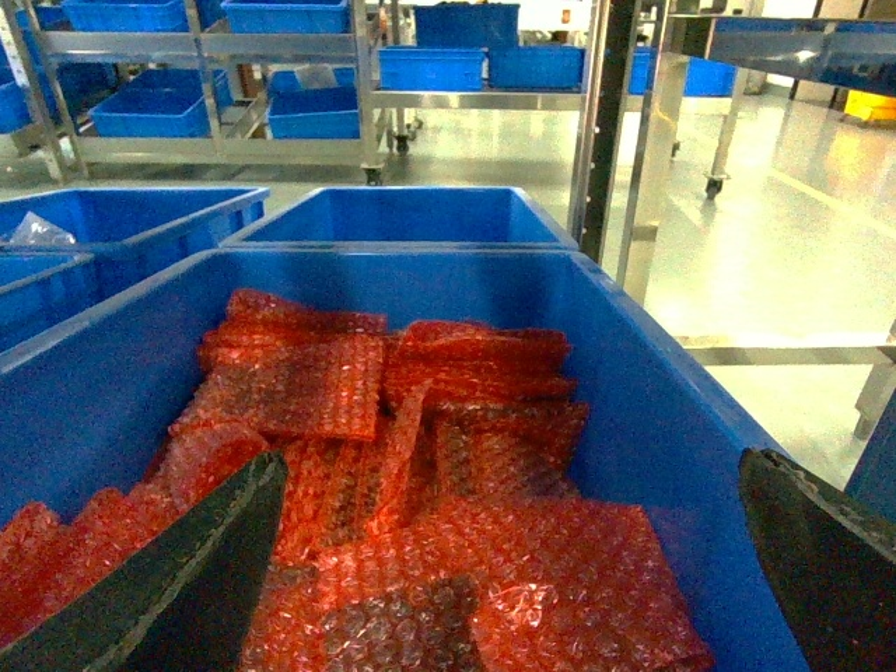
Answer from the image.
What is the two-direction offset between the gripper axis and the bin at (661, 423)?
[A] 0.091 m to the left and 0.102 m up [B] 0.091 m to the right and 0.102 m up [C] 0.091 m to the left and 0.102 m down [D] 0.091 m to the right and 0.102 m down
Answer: [D]
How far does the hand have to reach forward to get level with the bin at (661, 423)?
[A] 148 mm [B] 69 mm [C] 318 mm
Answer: [A]
